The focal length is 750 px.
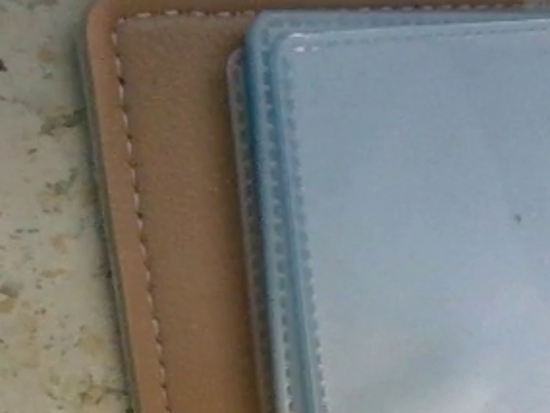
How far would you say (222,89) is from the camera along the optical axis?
0.091 m

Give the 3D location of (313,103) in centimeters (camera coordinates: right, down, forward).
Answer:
(0.5, -1.2, 9.1)

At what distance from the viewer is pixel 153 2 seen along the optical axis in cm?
8.9

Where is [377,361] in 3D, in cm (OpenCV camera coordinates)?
(1.3, 2.0, 9.7)

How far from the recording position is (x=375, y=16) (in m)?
0.096

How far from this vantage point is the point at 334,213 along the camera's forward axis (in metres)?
0.093

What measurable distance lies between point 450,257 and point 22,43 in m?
0.058

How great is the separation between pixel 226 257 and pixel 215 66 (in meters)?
0.023

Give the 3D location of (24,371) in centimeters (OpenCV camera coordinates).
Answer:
(-2.8, 1.9, 8.8)

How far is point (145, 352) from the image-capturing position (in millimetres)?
91

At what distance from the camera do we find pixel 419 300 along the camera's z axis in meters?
0.099

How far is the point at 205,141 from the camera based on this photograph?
0.091 metres

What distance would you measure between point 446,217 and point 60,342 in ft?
0.165

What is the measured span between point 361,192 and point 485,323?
2.8 centimetres

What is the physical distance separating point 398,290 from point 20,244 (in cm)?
4.6

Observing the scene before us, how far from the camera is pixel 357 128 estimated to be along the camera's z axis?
0.308 feet

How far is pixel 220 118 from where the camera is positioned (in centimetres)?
9.1

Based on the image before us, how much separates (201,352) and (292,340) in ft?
0.036
